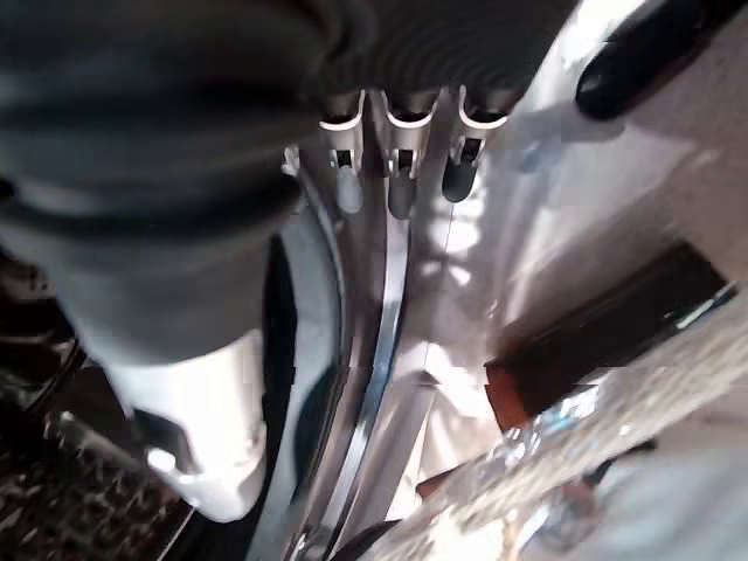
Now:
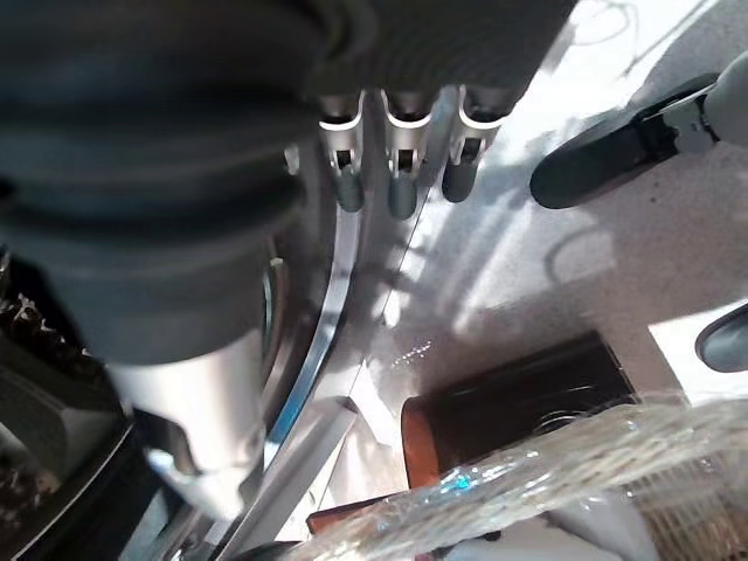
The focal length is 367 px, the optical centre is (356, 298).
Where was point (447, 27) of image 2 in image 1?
on the gripper
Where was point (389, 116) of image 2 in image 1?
on the gripper
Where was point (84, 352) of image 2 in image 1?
hidden
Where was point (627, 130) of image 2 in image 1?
[677, 2]
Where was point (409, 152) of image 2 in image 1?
on the gripper
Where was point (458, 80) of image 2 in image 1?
on the gripper
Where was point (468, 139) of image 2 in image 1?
on the gripper
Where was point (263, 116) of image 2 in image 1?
on the gripper
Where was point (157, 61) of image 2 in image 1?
on the gripper
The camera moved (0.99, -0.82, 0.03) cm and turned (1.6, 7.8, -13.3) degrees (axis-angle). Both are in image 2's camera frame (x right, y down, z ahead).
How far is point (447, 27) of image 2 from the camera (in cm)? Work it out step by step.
Same point in image 1: it moves with the camera, so can't triangulate
Depth: about 6.1 cm
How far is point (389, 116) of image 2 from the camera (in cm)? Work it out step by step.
Same point in image 1: it moves with the camera, so can't triangulate
Depth: about 12.9 cm
